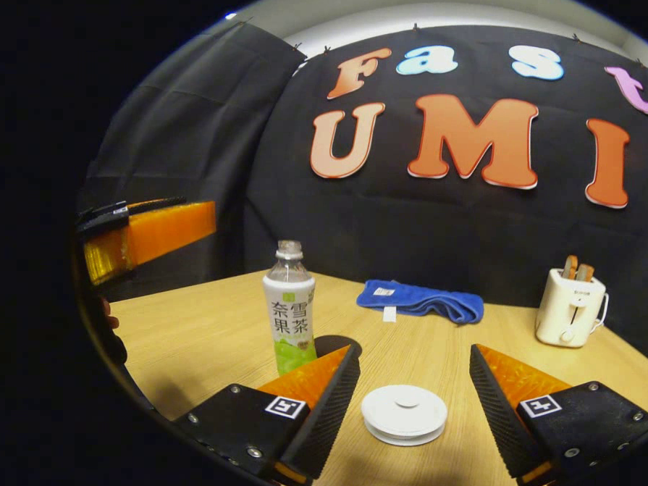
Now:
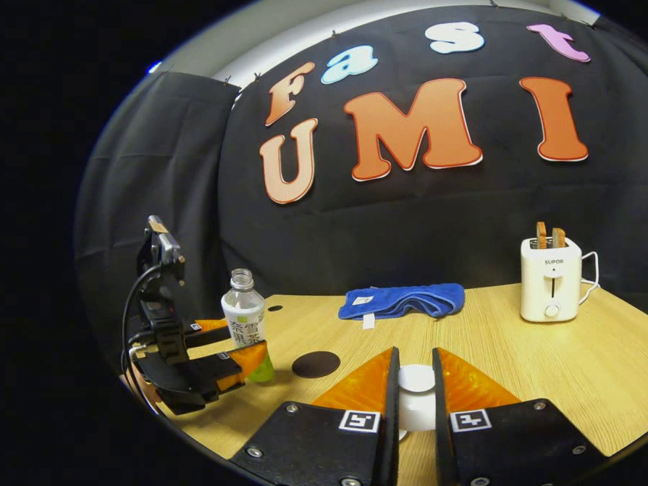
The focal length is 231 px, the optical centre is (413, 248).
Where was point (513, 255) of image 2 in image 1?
[534, 281]
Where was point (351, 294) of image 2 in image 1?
[371, 283]
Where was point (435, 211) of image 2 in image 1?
[478, 223]
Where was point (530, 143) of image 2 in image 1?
[580, 181]
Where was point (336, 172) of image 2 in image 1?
[391, 161]
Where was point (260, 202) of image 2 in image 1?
[299, 170]
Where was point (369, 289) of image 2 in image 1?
[390, 282]
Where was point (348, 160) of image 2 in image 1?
[407, 153]
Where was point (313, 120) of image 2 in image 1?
[381, 105]
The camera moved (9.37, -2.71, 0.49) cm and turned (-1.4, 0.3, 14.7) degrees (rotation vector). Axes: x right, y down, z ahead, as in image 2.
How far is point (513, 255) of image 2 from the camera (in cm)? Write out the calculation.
Same point in image 1: (534, 281)
Lens distortion: too large to triangulate
Depth ≈ 62.1 cm
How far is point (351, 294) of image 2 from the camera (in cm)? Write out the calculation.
Same point in image 1: (371, 283)
Lens distortion: too large to triangulate
Depth ≈ 71.6 cm
